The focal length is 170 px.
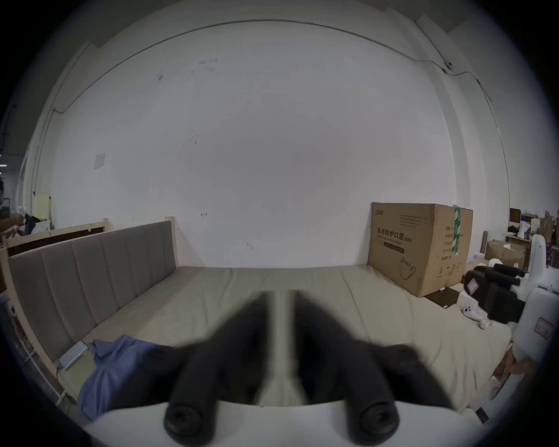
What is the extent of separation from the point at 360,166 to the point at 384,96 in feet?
2.691

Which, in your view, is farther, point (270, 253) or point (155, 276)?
point (270, 253)

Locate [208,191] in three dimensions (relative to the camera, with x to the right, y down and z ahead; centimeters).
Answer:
(-50.1, -22.8, 108.8)

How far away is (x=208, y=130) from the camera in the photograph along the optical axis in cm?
103.0

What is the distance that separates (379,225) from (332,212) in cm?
36.8

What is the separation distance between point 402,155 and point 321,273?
1202mm

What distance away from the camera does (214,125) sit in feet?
3.375

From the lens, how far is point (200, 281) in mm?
887

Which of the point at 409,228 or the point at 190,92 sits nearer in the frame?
the point at 409,228

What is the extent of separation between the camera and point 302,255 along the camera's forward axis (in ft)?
3.837

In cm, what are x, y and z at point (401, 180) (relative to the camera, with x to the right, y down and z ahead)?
(101.9, -36.7, 112.1)

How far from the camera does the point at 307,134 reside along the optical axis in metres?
1.069

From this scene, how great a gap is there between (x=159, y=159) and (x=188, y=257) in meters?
0.819

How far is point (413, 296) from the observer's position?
2.066 feet

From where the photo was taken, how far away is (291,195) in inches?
44.13

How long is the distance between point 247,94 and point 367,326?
1590 mm

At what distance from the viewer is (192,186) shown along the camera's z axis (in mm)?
1075

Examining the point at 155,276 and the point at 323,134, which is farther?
the point at 323,134

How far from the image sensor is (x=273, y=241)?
1149 mm

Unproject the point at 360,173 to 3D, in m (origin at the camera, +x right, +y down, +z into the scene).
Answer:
(0.609, -0.380, 1.118)

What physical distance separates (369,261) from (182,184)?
5.088ft
